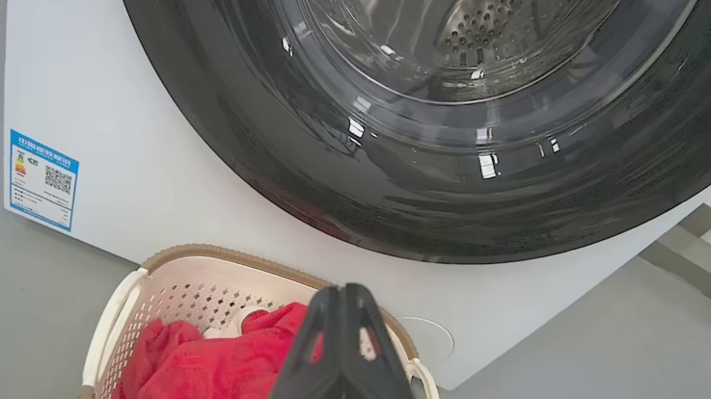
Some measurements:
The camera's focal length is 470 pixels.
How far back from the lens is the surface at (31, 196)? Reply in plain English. Roughly 46.6 centimetres.
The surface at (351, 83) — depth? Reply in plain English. I'd estimate 37.9 centimetres.
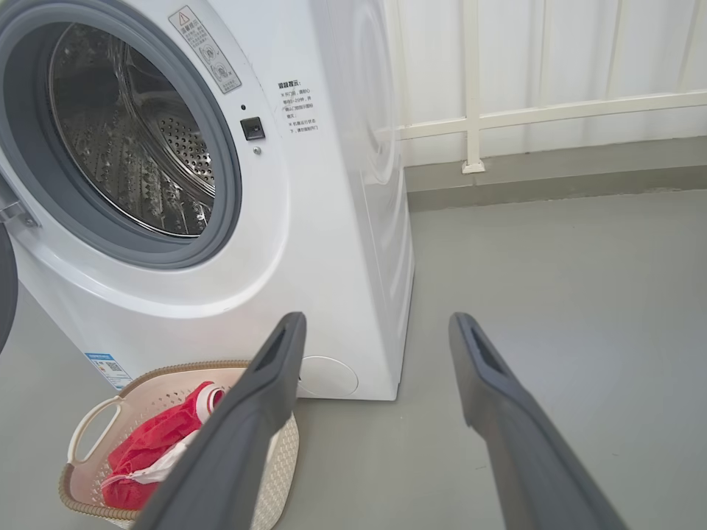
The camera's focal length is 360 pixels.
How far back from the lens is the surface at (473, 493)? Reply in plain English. Roughly 42.9 centimetres.
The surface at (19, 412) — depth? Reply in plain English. I'd estimate 73.7 centimetres.
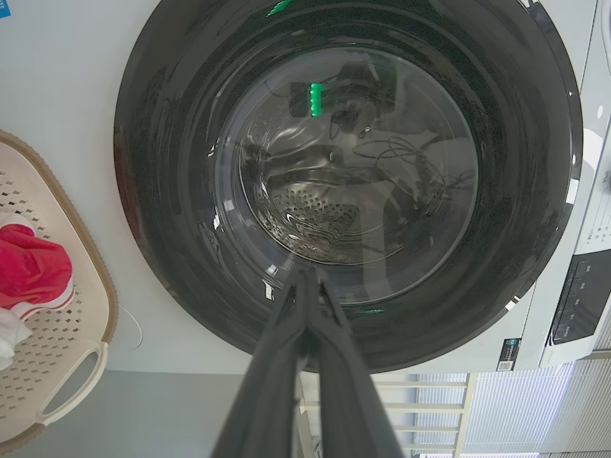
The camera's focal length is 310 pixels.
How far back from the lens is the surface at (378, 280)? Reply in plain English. Roughly 38.2 centimetres.
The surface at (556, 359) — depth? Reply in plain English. I'd estimate 40.0 centimetres.
